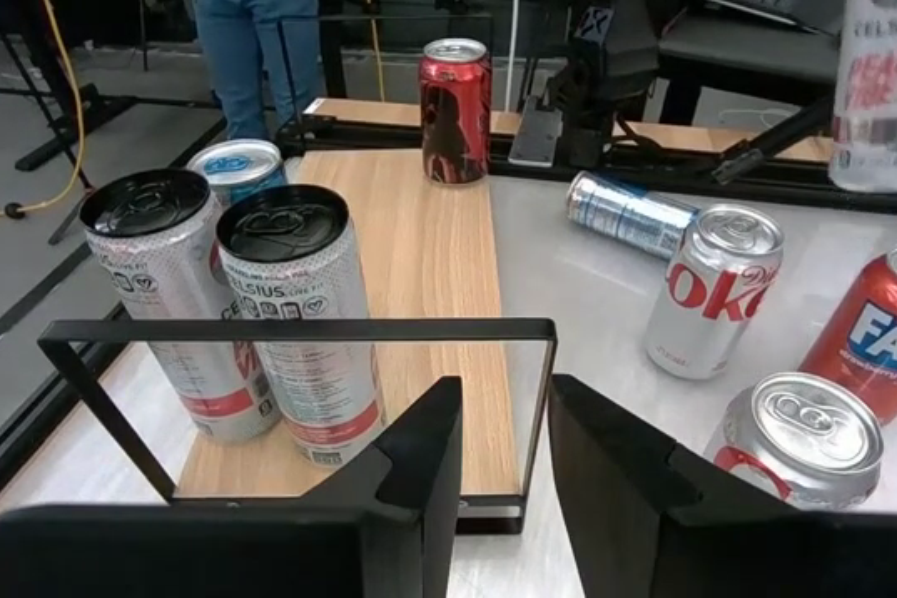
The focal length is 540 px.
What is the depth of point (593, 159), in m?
0.604
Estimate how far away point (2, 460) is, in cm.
35.7
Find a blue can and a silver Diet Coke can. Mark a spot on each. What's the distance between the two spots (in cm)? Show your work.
Blue can: at (239, 164), depth ≈ 30.4 cm
Silver Diet Coke can: at (730, 254), depth ≈ 33.3 cm
Gap across the image ≈ 29.7 cm
Depth gap = 33.3 - 30.4 = 2.9 cm
Straight-line distance = sqrt(gap across the image^2 + depth gap^2) = sqrt(29.7^2 + 2.9^2) = 29.8 cm
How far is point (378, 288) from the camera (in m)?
0.426
